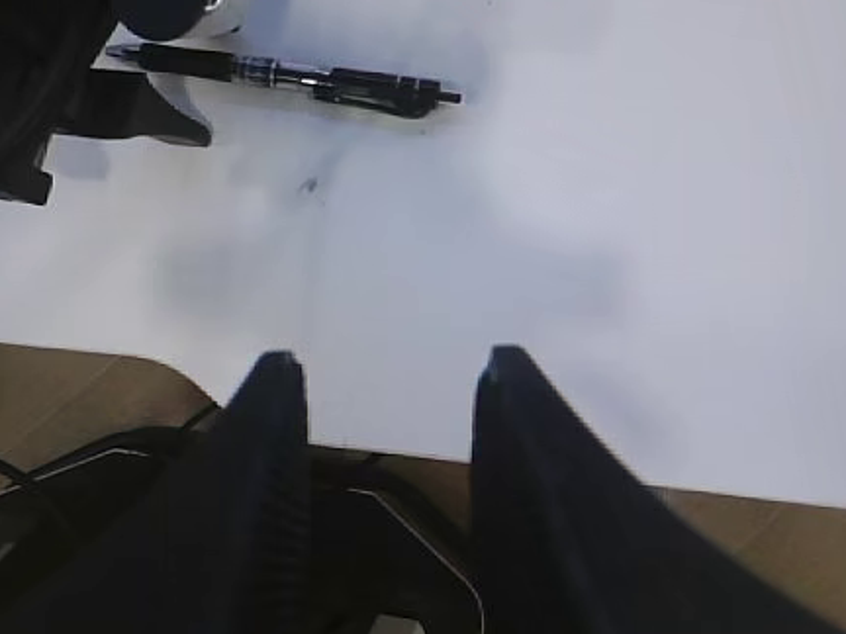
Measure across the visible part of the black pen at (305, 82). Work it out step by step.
True size ~ 14.0 cm
Endpoints: (119, 57), (454, 103)
Apparent size = sqrt((454 - 119)**2 + (103 - 57)**2) = 338 px
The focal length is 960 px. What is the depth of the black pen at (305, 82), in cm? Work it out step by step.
Distance from the camera = focal length * true size / apparent size = 960 * 14.0 / 338 = 39.8 cm
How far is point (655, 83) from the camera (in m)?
0.369
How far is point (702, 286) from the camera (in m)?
0.350
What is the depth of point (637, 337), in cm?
34.9
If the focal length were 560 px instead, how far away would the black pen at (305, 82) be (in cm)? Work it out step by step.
Distance from the camera = focal length * true size / apparent size = 560 * 14.0 / 338 = 23.2 cm
